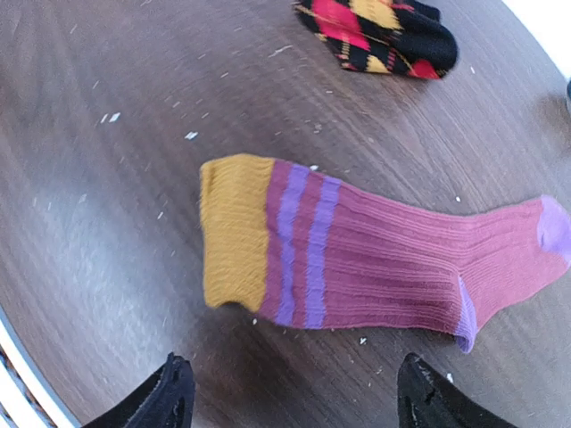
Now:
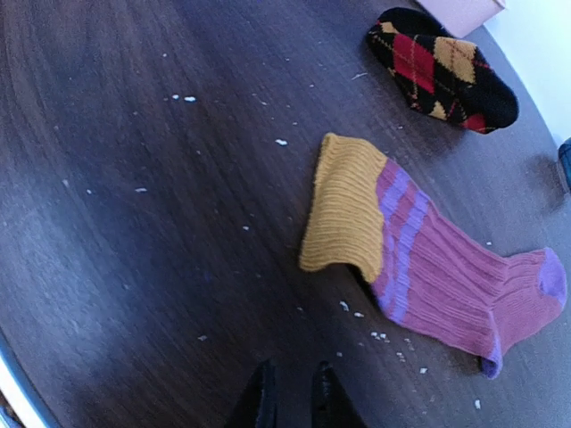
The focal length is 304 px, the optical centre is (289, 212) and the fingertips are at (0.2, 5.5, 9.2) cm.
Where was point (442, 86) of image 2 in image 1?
[374, 40]
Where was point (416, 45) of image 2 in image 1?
[332, 4]
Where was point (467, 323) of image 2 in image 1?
[419, 300]
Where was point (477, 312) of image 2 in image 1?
[434, 285]
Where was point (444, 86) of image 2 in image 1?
[376, 38]
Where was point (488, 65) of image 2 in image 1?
[411, 6]
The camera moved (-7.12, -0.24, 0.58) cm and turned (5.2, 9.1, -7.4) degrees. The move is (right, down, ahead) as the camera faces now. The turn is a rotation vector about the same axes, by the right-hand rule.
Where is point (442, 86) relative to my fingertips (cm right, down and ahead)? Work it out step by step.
Same point in image 1: (374, 40)
Lens distortion: too large to triangulate
Estimated depth ≈ 19.2 cm
Right of the camera ≈ 11.3 cm
Down from the camera ≈ -9.3 cm
From the fingertips = (right, down, depth) - fingertips = (11.3, -9.3, 19.2) - (0.2, 5.5, 9.2) = (11.1, -14.8, 10.0) cm
If I closed now, would that point be between the fingertips? no
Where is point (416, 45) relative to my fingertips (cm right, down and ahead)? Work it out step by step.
Same point in image 1: (332, 4)
Lens distortion: too large to triangulate
Estimated depth ≈ 18.1 cm
Right of the camera ≈ 9.0 cm
Down from the camera ≈ -11.9 cm
From the fingertips = (right, down, depth) - fingertips = (9.0, -11.9, 18.1) - (0.2, 5.5, 9.2) = (8.8, -17.4, 8.9) cm
If I closed now, would that point be between the fingertips? no
